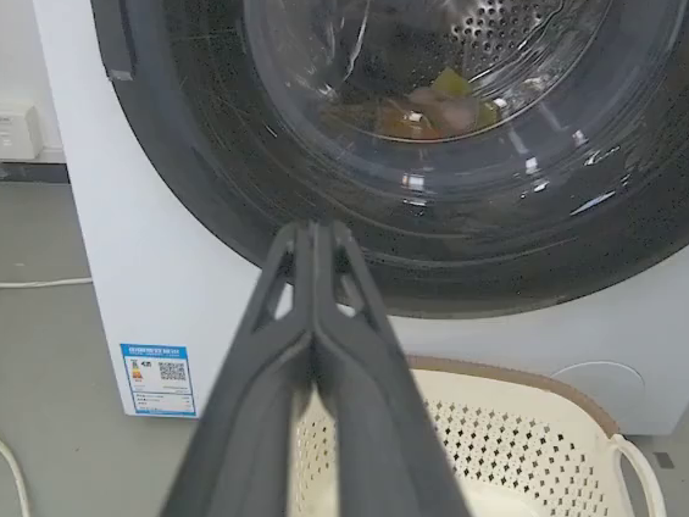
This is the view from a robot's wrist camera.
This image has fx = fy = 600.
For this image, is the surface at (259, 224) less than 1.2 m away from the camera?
Yes
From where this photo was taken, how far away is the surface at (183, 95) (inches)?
16.5 in
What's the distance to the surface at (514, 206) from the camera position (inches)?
19.1 in
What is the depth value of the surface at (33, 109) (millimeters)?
1048 mm
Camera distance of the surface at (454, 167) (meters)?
0.516 m
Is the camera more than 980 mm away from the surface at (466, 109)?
No
